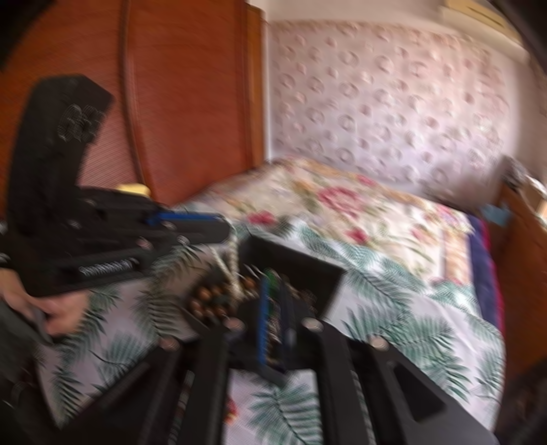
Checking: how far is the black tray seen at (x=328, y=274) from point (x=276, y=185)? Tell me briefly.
Looks like 921 millimeters.

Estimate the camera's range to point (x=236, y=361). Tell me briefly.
Roughly 65 millimeters.

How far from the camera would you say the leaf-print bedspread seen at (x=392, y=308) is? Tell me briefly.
Somewhere near 220 millimeters.

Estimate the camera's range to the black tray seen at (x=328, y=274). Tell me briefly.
215 millimeters from the camera.

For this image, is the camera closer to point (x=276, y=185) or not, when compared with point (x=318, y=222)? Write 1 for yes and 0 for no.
0

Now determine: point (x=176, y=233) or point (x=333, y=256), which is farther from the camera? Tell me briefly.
Probably point (x=333, y=256).

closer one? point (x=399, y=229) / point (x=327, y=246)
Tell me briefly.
Point (x=327, y=246) is in front.

